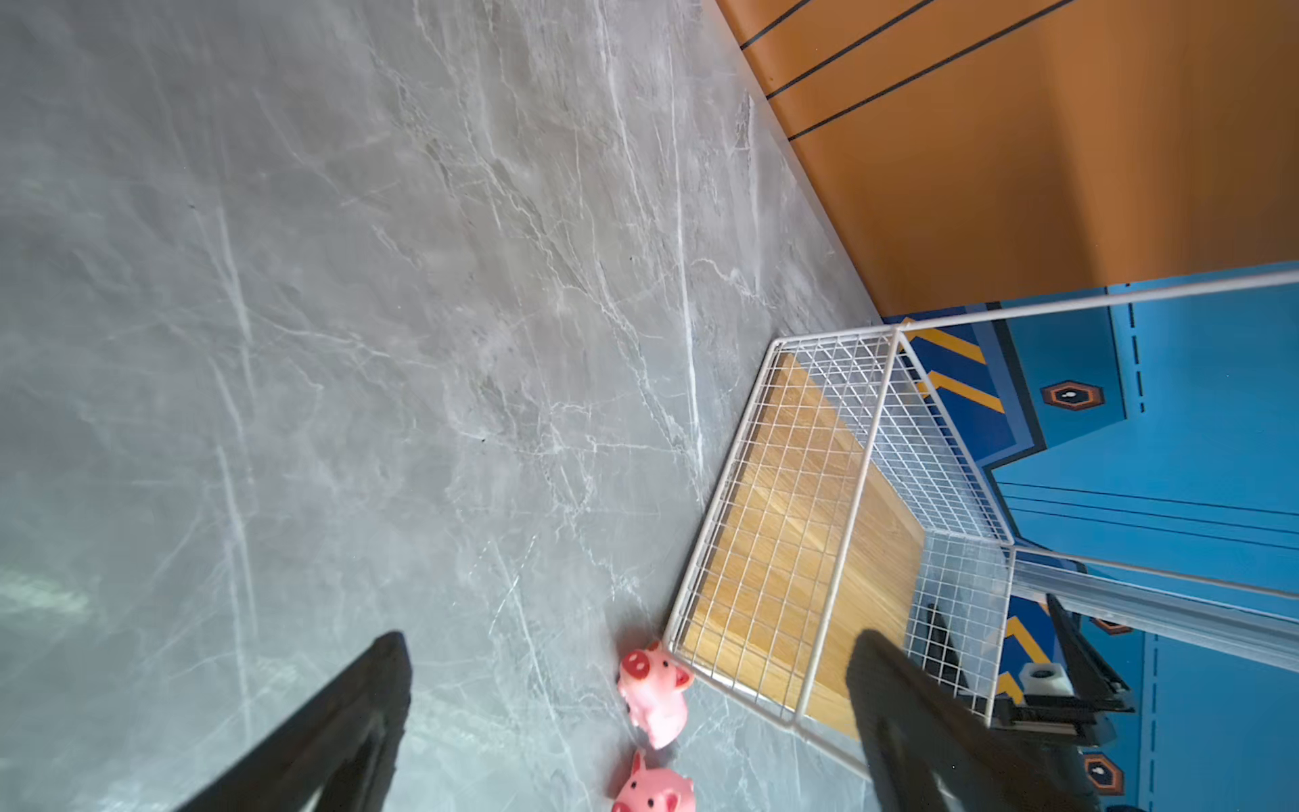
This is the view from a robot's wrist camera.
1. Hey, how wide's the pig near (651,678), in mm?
35 millimeters
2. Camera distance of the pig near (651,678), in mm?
216 millimeters
